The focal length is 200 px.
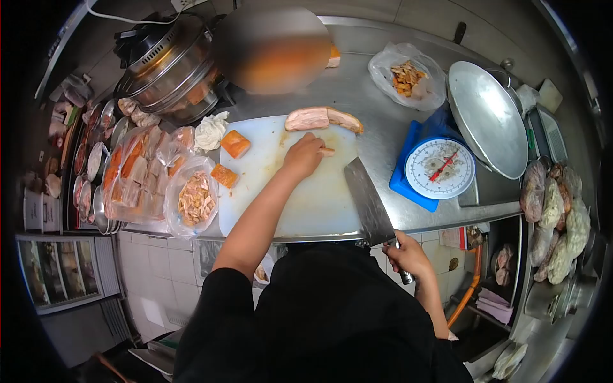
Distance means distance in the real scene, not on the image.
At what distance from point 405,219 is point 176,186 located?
0.69 m

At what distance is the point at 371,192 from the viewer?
44.6 cm

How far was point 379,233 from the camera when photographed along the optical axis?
1.443 feet

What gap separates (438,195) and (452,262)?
4.770 ft

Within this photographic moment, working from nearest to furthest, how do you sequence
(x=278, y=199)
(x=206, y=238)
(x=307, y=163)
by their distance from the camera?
(x=278, y=199)
(x=307, y=163)
(x=206, y=238)

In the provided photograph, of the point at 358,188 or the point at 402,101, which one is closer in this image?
the point at 358,188

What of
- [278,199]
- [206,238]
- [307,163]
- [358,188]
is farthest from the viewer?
[206,238]

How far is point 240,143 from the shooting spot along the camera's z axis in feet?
1.58

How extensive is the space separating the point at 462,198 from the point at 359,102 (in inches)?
33.92

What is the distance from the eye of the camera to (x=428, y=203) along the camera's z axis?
53.5cm

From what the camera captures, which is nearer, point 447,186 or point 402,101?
point 447,186

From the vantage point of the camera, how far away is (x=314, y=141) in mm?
457

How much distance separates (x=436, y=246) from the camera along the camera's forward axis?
1.49 meters

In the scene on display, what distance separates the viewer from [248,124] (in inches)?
21.27

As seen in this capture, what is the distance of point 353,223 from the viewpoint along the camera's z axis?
505mm

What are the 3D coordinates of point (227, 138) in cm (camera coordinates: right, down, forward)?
(-23.4, -15.1, 48.2)

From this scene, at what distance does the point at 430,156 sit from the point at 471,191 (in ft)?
2.86

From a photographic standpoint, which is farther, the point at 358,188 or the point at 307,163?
the point at 358,188

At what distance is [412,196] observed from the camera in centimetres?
53.6

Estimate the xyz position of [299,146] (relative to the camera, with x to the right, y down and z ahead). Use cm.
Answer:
(-3.4, -10.9, 44.3)

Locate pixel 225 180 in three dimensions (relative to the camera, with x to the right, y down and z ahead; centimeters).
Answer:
(-22.4, -3.5, 46.0)

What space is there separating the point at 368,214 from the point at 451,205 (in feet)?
1.13

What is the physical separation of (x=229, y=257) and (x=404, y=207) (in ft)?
1.58
